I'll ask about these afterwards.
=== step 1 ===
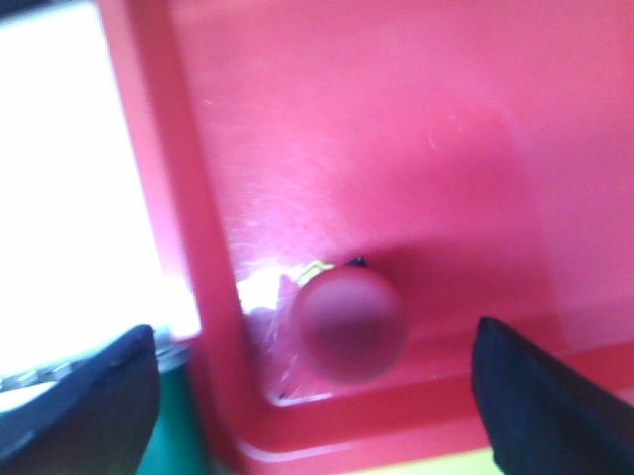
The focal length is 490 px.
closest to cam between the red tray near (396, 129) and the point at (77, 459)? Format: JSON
{"answer": "point at (77, 459)"}
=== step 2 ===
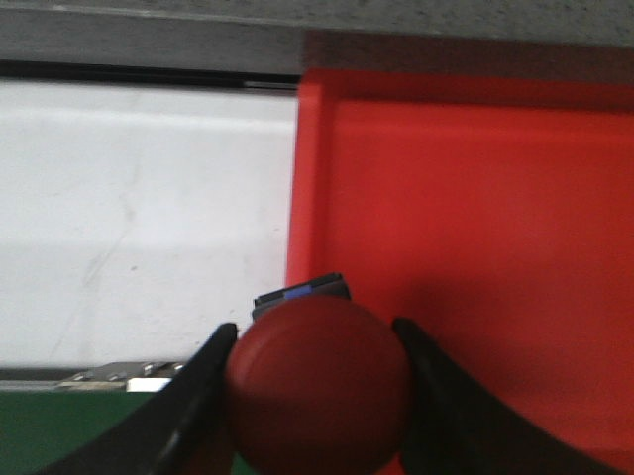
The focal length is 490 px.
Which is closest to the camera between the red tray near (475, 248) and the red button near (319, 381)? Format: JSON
{"answer": "red button"}
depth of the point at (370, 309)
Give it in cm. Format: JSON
{"answer_cm": 29.8}
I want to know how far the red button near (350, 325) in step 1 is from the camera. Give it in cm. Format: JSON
{"answer_cm": 15.5}
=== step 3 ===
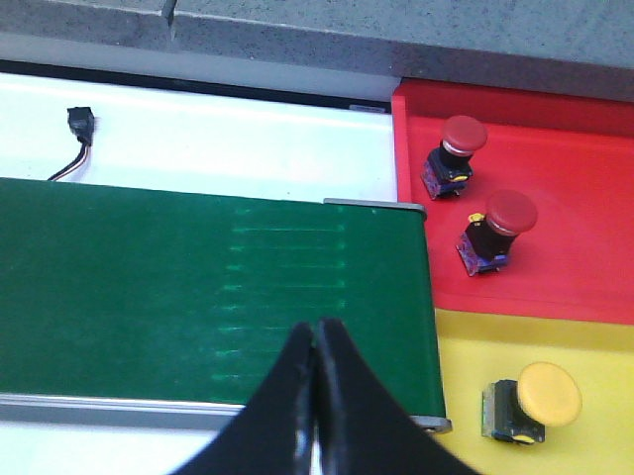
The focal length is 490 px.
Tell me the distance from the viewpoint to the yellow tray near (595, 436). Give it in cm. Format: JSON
{"answer_cm": 35.5}
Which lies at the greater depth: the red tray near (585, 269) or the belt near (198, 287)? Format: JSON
{"answer": "red tray"}
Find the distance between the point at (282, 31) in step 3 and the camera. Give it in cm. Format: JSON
{"answer_cm": 43.6}
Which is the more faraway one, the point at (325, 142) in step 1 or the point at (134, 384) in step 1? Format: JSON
{"answer": "point at (325, 142) in step 1"}
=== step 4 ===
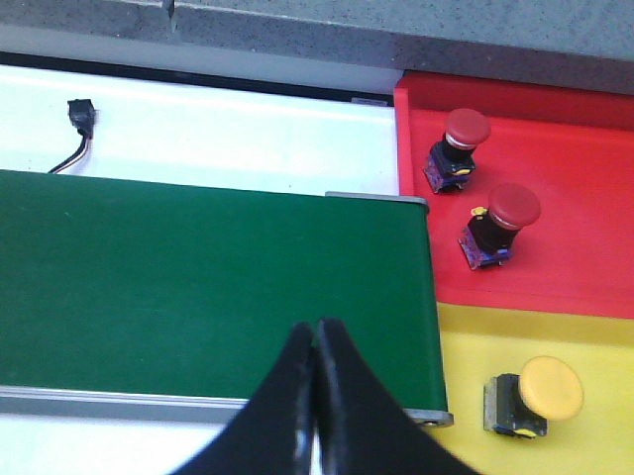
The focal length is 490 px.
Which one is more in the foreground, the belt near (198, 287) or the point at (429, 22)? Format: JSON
{"answer": "belt near (198, 287)"}
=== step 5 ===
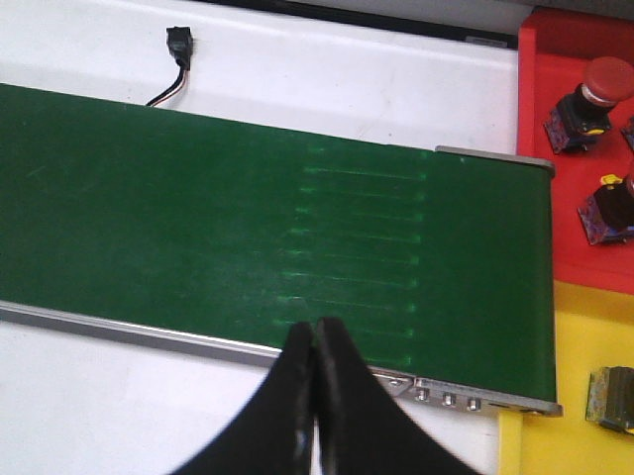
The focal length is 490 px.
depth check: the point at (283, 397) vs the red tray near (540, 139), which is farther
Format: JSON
{"answer": "red tray near (540, 139)"}
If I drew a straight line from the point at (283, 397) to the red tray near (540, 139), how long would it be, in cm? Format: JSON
{"answer_cm": 39.4}
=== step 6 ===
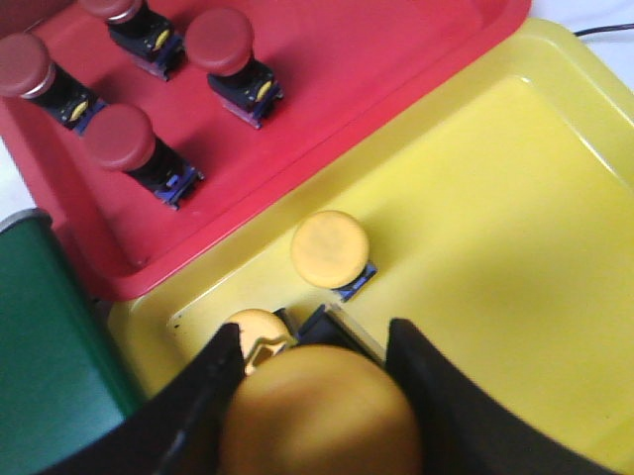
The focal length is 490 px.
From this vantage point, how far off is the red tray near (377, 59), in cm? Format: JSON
{"answer_cm": 33.3}
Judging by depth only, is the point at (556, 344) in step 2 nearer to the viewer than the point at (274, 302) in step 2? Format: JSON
{"answer": false}
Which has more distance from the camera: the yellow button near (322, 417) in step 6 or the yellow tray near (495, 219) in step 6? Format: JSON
{"answer": "yellow tray"}
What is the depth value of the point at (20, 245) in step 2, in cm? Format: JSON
{"answer_cm": 30.0}
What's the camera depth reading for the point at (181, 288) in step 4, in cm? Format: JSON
{"answer_cm": 31.1}
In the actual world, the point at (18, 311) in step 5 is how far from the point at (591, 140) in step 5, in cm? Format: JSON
{"answer_cm": 41.6}
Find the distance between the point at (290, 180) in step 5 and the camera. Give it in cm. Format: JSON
{"answer_cm": 31.6}
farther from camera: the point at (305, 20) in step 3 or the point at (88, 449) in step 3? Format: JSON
{"answer": "point at (305, 20) in step 3"}
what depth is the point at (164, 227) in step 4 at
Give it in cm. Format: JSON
{"answer_cm": 33.3}
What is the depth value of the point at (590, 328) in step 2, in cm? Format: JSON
{"answer_cm": 30.0}
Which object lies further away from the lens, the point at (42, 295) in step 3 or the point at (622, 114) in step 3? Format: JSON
{"answer": "point at (622, 114) in step 3"}
